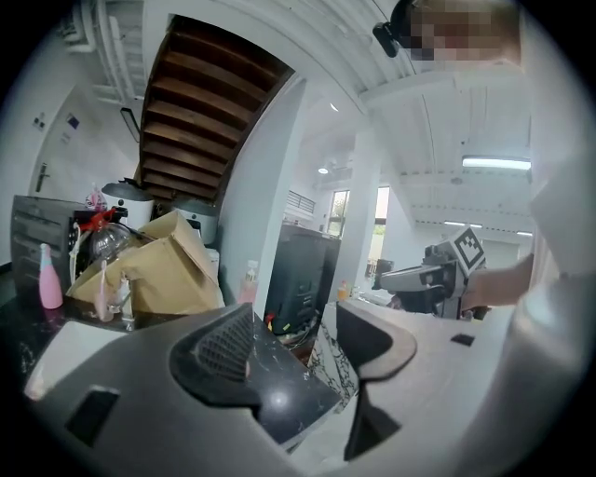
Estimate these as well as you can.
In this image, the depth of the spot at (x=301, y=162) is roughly 253 centimeters.
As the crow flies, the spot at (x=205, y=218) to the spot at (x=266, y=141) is 100 centimeters.
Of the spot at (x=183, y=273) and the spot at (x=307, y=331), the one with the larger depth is the spot at (x=307, y=331).
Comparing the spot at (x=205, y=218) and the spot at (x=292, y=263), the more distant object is the spot at (x=205, y=218).
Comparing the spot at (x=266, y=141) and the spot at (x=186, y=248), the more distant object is the spot at (x=266, y=141).
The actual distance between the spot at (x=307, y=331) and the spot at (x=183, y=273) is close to 122 centimeters.
